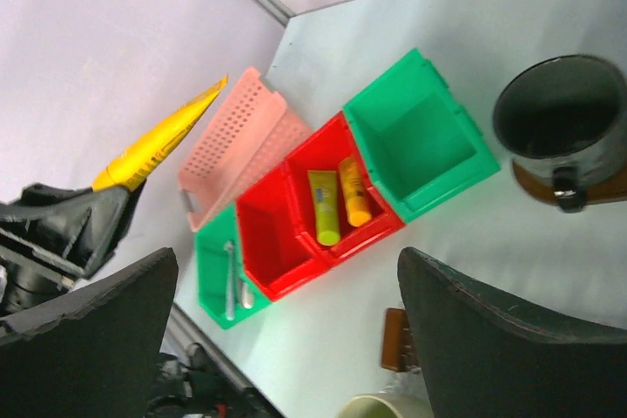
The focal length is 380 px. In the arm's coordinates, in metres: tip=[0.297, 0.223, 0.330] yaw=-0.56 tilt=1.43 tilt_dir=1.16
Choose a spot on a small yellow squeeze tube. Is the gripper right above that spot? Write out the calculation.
Small yellow squeeze tube: at (321, 178)
Going straight down, the gripper lands at: (538, 338)
Gap right in the image ≈ -0.216 m
Gap up in the image ≈ 0.255 m
Image right, in the arm's axes = (cos(yaw), sin(yaw)) = (cos(-0.56), sin(-0.56)) = (0.847, -0.531)
Image up, in the arm's axes = (-sin(yaw), cos(yaw)) = (0.531, 0.847)
Move = gap right · image right + gap up · image up = -0.216 · (0.847, -0.531) + 0.255 · (0.531, 0.847) = (-0.048, 0.331) m
Goal = tip + move = (0.297, 0.223) + (-0.048, 0.331) = (0.249, 0.554) m
Length of the move = √((-0.048)² + 0.331²) = 0.334 m
Lined up (within 0.02 m)? 0.334 ≥ 0.02, so no
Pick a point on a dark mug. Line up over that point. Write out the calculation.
Dark mug: at (562, 117)
Going straight down, the gripper lands at: (538, 338)
Gap right in the image ≈ 0.084 m
Gap up in the image ≈ 0.186 m
Image right, in the arm's axes = (cos(yaw), sin(yaw)) = (cos(-0.56), sin(-0.56)) = (0.847, -0.531)
Image up, in the arm's axes = (-sin(yaw), cos(yaw)) = (0.531, 0.847)
Move = gap right · image right + gap up · image up = 0.084 · (0.847, -0.531) + 0.186 · (0.531, 0.847) = (0.170, 0.113) m
Goal = tip + move = (0.297, 0.223) + (0.170, 0.113) = (0.467, 0.336) m
Length of the move = √(0.170² + 0.113²) = 0.204 m
Lined up before the move (within 0.02 m)? 0.204 ≥ 0.02, so no
